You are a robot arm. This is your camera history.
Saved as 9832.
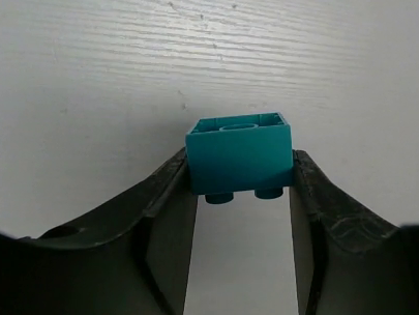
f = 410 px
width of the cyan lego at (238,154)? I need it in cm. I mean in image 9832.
3.2
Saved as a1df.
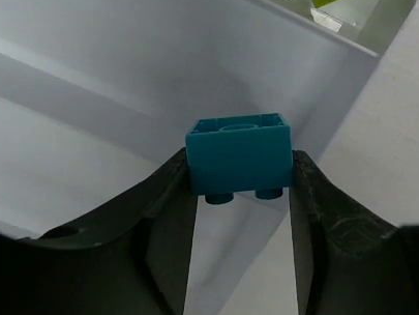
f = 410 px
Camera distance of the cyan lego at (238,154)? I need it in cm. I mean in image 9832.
12.5
